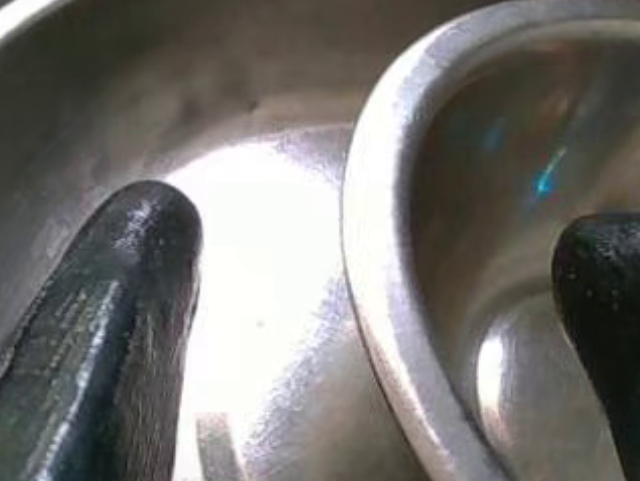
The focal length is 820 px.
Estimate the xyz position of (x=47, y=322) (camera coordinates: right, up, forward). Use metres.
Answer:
(-0.023, -0.007, 0.067)

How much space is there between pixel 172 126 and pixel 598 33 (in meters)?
0.08

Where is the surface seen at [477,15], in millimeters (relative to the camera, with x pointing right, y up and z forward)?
(24, 35, 127)

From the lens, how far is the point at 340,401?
12.7 centimetres

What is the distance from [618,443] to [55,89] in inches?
3.81

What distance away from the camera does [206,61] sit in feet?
0.50

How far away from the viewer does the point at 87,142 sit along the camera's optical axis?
0.14m

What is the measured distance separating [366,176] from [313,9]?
0.07m

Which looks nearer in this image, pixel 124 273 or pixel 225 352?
pixel 124 273

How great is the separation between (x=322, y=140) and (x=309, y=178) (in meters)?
0.01

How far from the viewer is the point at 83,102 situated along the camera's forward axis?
0.447ft

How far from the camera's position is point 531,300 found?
0.468 feet

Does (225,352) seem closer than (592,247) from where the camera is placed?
No

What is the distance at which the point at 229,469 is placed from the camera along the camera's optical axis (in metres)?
0.12

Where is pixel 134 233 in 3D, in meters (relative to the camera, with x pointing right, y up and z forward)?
(-0.018, 0.001, 0.079)

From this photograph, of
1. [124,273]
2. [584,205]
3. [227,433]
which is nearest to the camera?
[124,273]

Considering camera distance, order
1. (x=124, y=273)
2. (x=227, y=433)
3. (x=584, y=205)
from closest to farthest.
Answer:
(x=124, y=273) < (x=227, y=433) < (x=584, y=205)

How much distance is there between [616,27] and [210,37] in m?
0.07

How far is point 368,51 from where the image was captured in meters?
0.17

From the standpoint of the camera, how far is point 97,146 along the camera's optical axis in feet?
0.46

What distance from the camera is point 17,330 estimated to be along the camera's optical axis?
2.79 inches

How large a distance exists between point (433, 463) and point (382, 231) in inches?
1.10

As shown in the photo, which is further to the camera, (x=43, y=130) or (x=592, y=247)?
(x=43, y=130)
